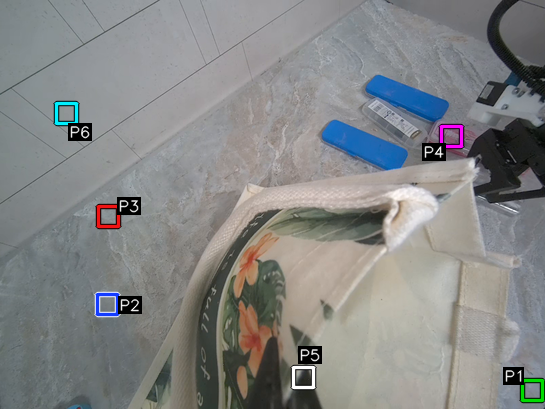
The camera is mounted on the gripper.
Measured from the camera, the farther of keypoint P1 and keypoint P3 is keypoint P3.
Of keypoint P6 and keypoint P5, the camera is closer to keypoint P5.
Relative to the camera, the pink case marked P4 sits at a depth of 40 cm.
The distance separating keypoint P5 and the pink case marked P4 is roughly 49 cm.
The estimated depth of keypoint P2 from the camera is 39 cm.
